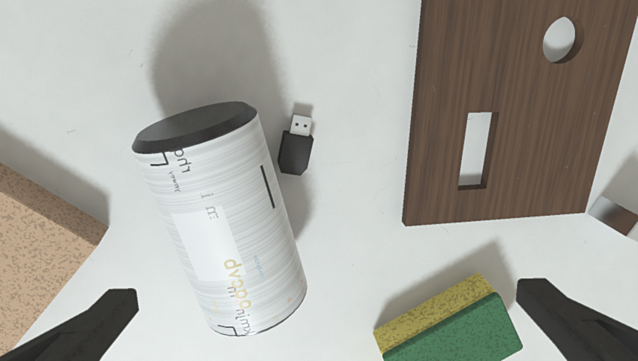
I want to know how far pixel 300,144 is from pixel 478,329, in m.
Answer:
0.192
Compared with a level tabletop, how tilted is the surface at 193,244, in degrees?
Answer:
28
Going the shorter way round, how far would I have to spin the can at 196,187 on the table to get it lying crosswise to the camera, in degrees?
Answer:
77
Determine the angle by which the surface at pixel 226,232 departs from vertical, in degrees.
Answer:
86
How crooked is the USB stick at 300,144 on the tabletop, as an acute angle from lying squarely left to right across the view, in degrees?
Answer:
77
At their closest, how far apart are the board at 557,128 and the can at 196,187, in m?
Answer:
0.079
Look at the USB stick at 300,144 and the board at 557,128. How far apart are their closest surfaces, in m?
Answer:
0.065
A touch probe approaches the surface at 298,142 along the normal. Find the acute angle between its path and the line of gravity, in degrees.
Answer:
0
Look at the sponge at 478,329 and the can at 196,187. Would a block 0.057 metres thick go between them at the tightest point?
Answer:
yes
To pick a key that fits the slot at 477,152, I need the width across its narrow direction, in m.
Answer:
0.022
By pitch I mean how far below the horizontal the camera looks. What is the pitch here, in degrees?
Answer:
66
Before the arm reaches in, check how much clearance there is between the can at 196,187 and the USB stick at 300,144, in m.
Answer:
0.011
